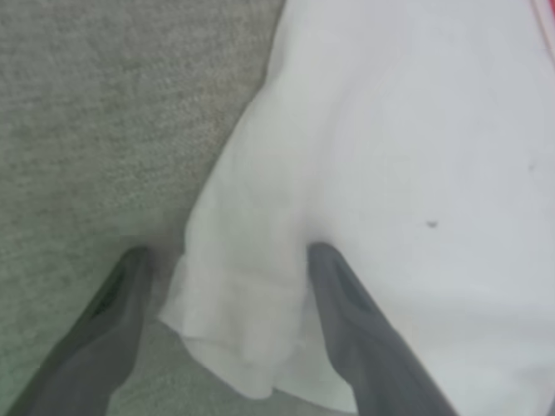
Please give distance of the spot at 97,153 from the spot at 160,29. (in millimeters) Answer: Approximately 26 mm.
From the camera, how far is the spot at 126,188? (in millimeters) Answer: It's roughly 77 mm from the lens.
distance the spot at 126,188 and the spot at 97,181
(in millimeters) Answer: I'd say 5 mm.
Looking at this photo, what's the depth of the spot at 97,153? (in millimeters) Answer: I'd say 74 mm.
